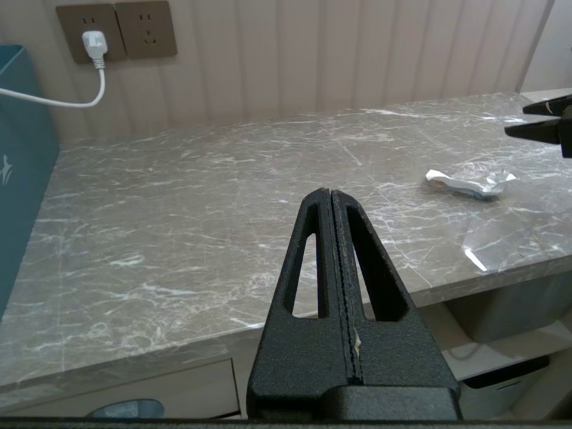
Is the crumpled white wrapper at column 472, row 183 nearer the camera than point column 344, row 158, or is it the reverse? The crumpled white wrapper at column 472, row 183
